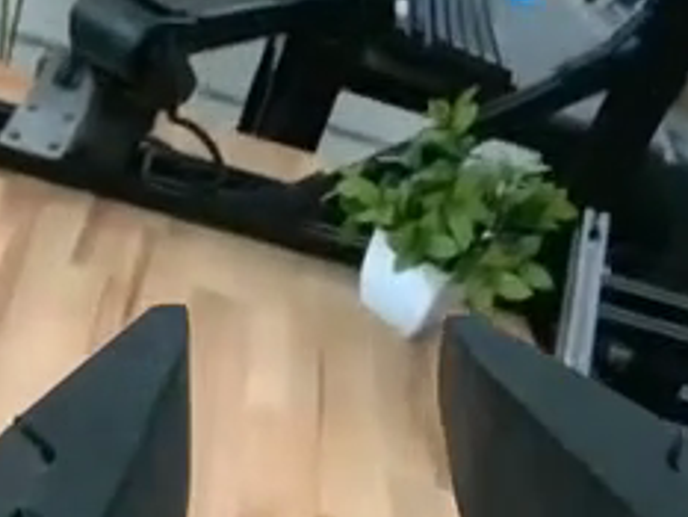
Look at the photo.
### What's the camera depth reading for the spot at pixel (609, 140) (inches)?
29.7 inches

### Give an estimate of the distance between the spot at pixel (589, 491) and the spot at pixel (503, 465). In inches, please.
0.7 inches

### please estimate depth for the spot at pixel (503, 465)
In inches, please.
3.6 inches

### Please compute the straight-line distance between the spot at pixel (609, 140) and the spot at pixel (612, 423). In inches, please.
27.7 inches

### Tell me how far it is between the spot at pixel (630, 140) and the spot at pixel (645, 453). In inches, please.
28.0 inches

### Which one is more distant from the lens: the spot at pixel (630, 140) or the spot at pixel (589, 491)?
the spot at pixel (630, 140)

